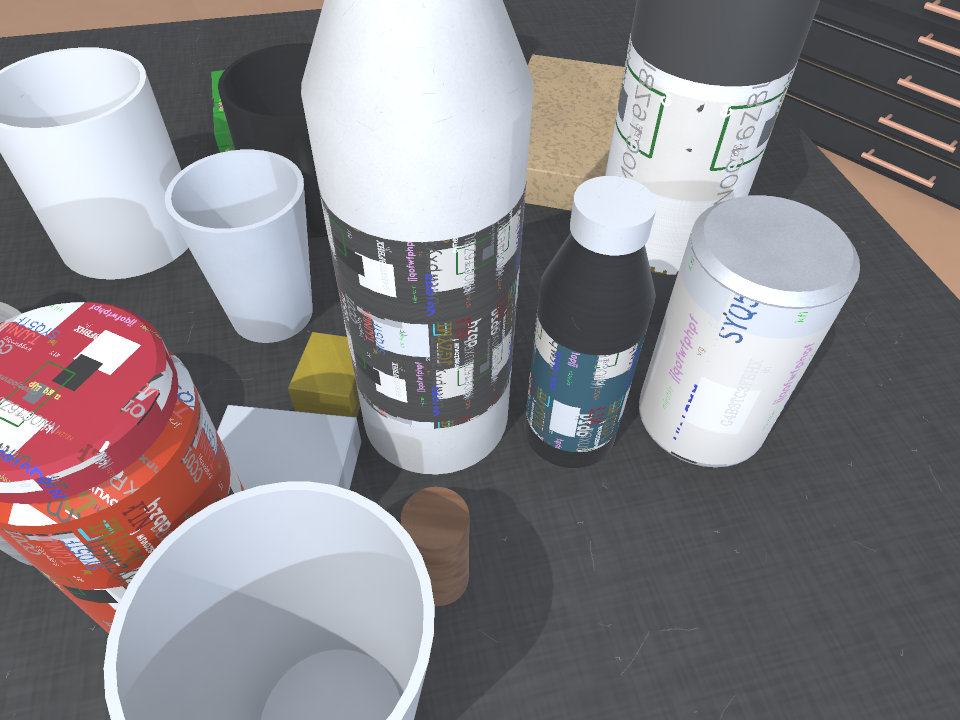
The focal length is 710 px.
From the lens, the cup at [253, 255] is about 348 millimeters away.
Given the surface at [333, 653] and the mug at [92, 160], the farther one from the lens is the mug at [92, 160].
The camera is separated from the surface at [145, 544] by 212 millimeters.
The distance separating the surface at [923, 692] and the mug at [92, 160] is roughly 464 millimeters.
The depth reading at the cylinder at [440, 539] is 271 millimeters.
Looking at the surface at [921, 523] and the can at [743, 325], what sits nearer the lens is the can at [743, 325].
